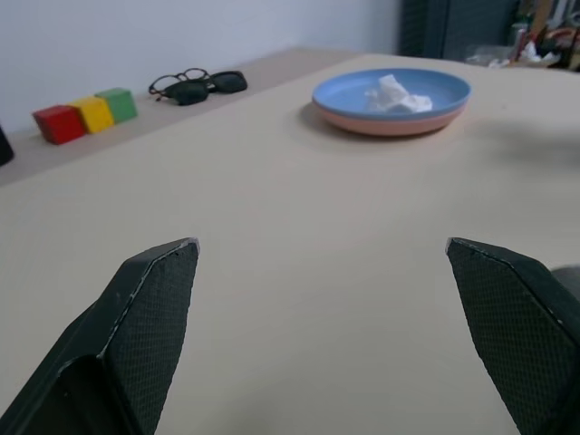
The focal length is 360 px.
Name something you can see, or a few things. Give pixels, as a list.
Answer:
- salmon pink plate [390,122]

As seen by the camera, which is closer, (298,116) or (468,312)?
(468,312)

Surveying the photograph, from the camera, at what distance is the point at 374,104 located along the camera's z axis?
1.515 ft

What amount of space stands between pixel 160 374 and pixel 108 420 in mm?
14

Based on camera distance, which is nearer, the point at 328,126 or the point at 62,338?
the point at 62,338

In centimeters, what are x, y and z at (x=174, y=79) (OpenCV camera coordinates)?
(-23.1, -27.7, 70.5)

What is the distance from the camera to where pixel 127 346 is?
62mm

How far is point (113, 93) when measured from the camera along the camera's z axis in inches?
21.29

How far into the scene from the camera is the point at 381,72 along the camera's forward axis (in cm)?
53.6

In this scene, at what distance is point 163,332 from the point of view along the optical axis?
0.07 metres

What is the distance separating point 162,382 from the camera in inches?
2.88

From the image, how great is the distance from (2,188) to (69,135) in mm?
137

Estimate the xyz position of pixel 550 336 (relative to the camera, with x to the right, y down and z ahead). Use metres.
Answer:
(0.045, 0.020, 0.061)

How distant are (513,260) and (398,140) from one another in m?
0.34

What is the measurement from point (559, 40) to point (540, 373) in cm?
139.5

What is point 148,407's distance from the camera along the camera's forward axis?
0.07 meters

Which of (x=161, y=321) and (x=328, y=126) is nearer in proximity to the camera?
(x=161, y=321)

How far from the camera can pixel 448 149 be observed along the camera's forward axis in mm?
369
